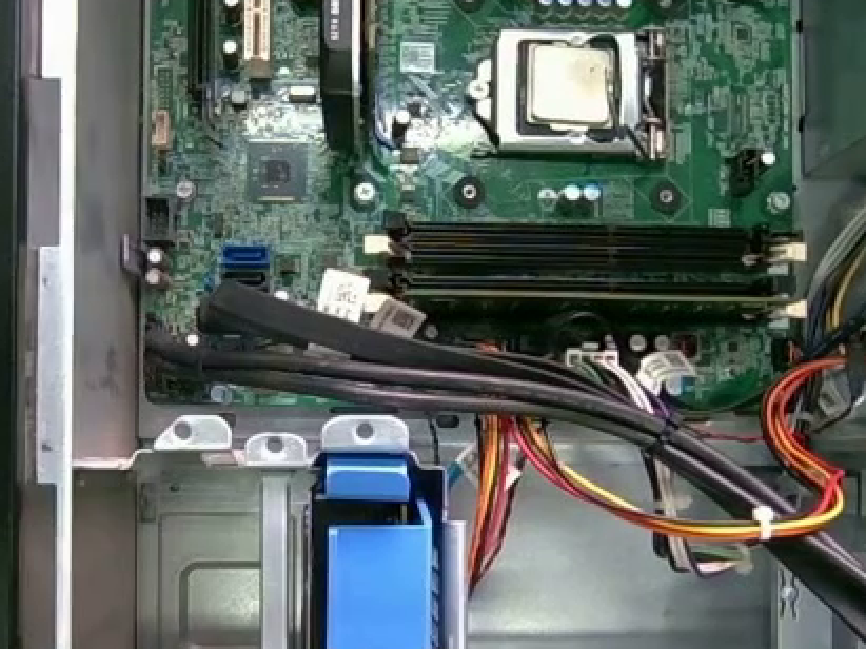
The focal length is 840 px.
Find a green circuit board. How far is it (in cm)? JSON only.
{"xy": [443, 3], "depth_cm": 31.1}
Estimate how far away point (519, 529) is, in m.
0.325
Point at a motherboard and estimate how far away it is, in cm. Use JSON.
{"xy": [513, 140], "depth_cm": 30.6}
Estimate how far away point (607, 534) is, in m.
0.327
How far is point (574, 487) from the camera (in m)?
0.247
